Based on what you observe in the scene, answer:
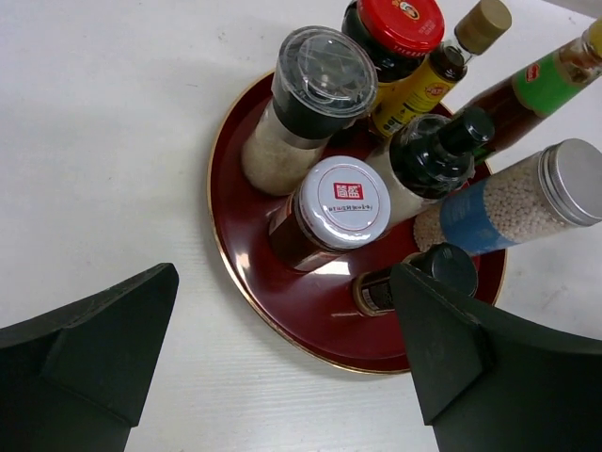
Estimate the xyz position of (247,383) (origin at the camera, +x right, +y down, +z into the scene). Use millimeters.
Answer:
(-35, 116, 279)

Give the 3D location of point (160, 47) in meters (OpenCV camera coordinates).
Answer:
(-0.123, -0.169, 0.334)

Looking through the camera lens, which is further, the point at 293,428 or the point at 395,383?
the point at 395,383

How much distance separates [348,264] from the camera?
0.329 m

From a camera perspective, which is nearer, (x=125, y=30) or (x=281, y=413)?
(x=281, y=413)

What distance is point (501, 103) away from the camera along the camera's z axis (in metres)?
0.282

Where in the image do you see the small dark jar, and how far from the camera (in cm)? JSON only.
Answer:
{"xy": [442, 268], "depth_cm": 23.1}

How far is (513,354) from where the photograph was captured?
2.68 inches

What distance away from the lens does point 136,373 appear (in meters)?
0.114

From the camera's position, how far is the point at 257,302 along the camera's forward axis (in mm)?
279

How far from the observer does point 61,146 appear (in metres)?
0.283

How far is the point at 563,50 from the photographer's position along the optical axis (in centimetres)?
24.6

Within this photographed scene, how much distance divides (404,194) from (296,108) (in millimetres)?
104

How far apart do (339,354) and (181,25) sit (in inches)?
13.17

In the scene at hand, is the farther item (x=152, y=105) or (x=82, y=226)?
(x=152, y=105)

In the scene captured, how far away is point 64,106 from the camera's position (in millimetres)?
292

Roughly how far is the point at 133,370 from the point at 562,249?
0.490m

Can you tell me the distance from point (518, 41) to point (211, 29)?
0.445 metres
